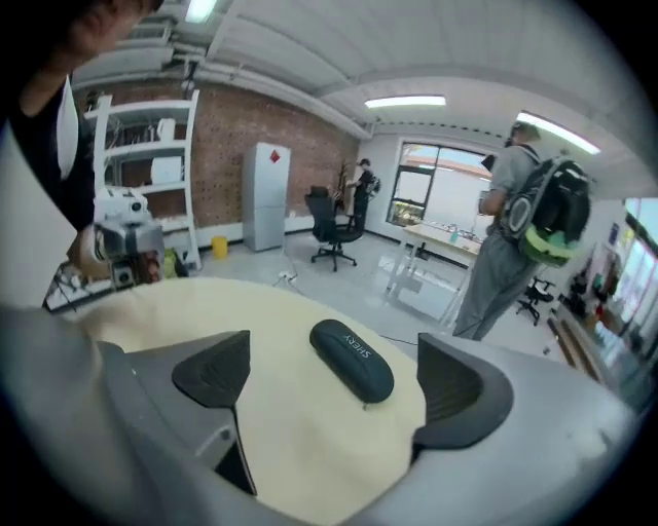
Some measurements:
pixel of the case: <352, 360>
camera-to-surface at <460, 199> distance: 2.84 m
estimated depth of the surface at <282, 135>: 2.21 m
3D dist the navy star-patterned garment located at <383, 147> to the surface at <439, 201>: Navy star-patterned garment not visible
